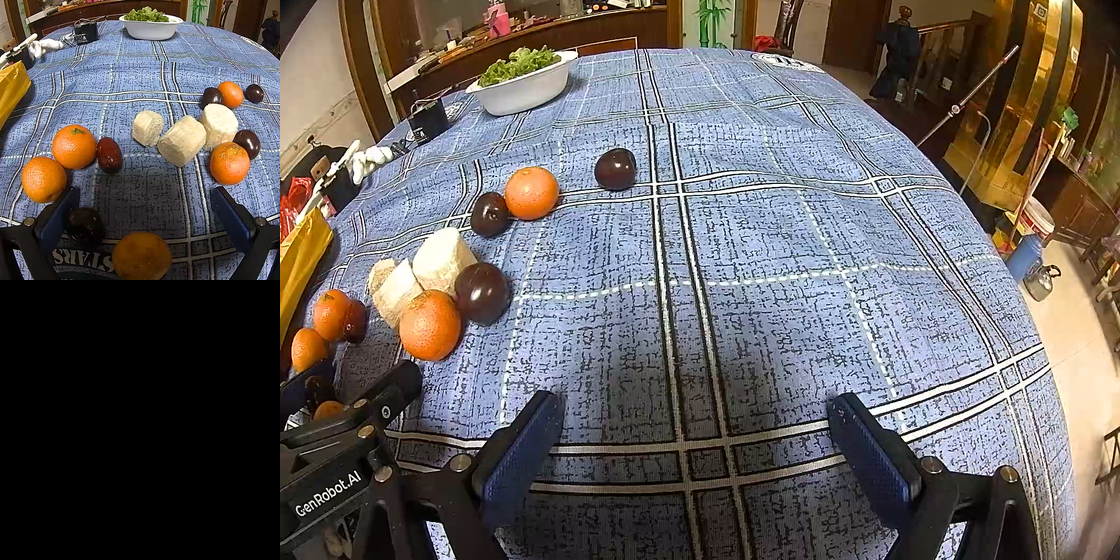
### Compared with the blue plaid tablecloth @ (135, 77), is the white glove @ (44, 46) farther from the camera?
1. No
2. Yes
2

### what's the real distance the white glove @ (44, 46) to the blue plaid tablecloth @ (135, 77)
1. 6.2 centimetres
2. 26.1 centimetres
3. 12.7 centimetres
2

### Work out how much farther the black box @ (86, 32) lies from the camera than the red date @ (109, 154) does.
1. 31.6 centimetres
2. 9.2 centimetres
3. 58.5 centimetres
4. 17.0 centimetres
4

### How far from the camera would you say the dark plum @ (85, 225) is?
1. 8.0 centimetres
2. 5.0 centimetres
1

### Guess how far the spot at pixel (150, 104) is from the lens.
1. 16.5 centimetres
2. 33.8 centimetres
1

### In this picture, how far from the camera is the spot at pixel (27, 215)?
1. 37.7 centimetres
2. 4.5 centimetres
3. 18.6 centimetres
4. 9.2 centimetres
4

